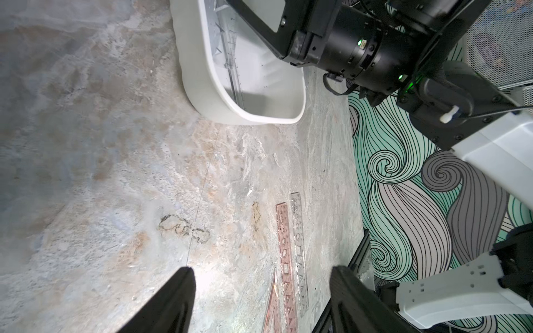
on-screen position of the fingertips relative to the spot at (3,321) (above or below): above
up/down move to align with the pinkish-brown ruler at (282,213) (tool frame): 4.6 in down
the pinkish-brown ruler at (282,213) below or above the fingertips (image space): above
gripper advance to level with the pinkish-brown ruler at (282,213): 7.4 in
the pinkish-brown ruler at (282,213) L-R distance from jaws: 1.3 in to the right
